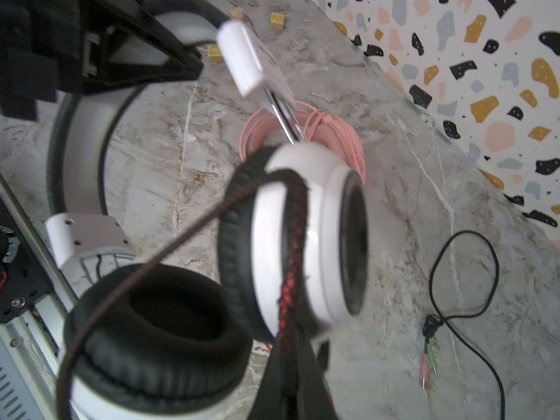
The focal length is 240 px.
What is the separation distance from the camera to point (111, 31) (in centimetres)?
14.4

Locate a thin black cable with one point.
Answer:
[470,276]

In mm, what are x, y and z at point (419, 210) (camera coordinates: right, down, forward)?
(277, 2, 454)

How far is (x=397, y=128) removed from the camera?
50.2 centimetres

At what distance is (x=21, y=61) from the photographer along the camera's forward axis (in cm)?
11.2

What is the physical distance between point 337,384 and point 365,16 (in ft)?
2.27

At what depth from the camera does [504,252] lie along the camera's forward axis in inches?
17.45

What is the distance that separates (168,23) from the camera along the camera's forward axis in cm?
15.2

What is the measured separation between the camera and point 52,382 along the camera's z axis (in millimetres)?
342

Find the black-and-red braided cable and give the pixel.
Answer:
(298, 235)

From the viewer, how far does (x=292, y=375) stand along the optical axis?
7.0cm

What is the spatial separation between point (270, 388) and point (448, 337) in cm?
46.8

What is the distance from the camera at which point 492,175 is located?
499 millimetres

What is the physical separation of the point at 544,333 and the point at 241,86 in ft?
2.10

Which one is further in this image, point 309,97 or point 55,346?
point 309,97

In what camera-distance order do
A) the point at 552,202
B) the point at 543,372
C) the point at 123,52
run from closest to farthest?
the point at 123,52, the point at 543,372, the point at 552,202

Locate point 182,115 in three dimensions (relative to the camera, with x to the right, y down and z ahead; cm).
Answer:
(-19.0, -17.3, 46.9)

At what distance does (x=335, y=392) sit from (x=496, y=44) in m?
0.59

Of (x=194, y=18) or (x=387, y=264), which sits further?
(x=387, y=264)
